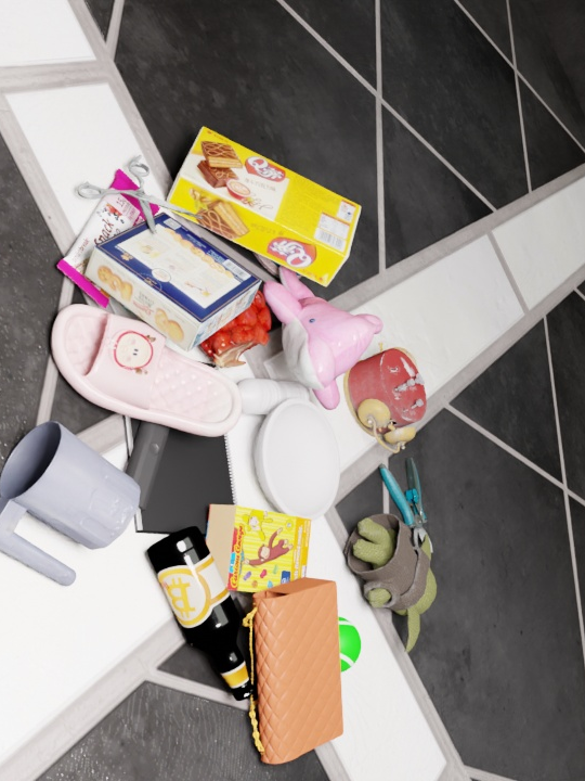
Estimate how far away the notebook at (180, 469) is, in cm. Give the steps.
Edges: (155, 423), (155, 533)
Actual size parallel to the image plane ≈ 12.2 cm
Apparent size = 533 - 423 = 110 px
Focal length ≈ 990 px
Distance = focal length × actual size / apparent size = 990 × 12.2 / 110 = 109.8 cm
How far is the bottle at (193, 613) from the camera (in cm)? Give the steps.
Edges: (167, 534), (248, 697)
Actual size parallel to the image plane ≈ 18.6 cm
Apparent size = √((248 - 167)² + (697 - 534)²) = 182 px
Distance = focal length × actual size / apparent size = 990 × 18.6 / 182 = 101.2 cm
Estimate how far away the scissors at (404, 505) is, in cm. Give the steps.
Edges: (405, 464), (431, 553)
Actual size parallel to the image plane ≈ 13.1 cm
Apparent size = √((431 - 405)² + (553 - 464)²) = 93 px
Distance = focal length × actual size / apparent size = 990 × 13.1 / 93 = 139.5 cm
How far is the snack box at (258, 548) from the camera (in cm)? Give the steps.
Edges: (205, 540), (310, 540)
Actual size parallel to the image plane ≈ 11.6 cm
Apparent size = 310 - 205 = 105 px
Distance = focal length × actual size / apparent size = 990 × 11.6 / 105 = 109.4 cm
